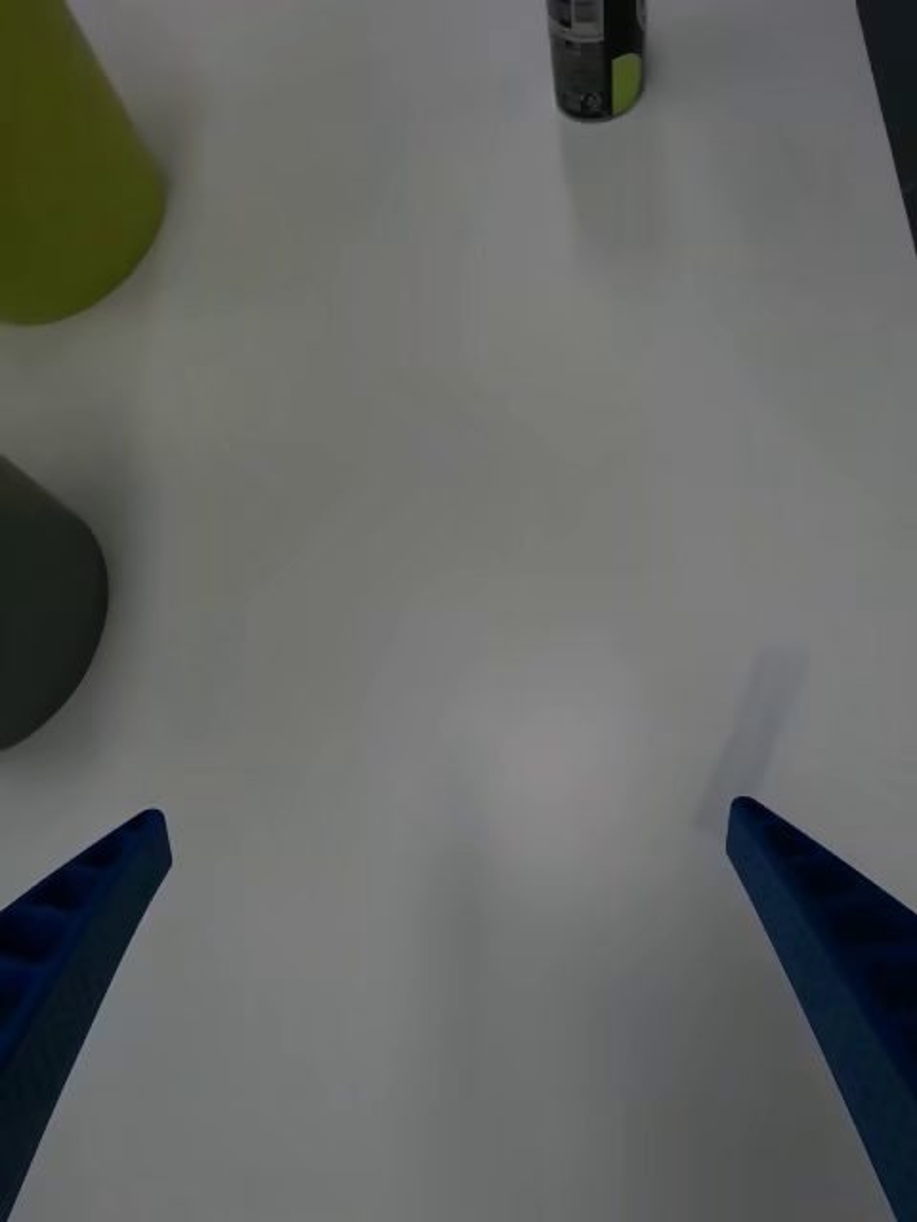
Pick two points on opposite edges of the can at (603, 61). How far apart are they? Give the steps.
Real size ≈ 5.2 cm
Endpoints: (551, 61), (642, 61)
Apparent size = 642 - 551 = 91 px
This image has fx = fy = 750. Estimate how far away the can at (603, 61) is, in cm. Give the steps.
Depth = focal length · real size / apparent size = 750 · 5.2 / 91 = 42.9 cm
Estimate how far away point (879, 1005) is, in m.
0.10
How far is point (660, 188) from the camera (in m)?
0.43
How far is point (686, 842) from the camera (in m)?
0.32
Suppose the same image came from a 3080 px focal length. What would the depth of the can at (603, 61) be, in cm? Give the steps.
Depth = focal length · real size / apparent size = 3080 · 5.2 / 91 = 176.0 cm
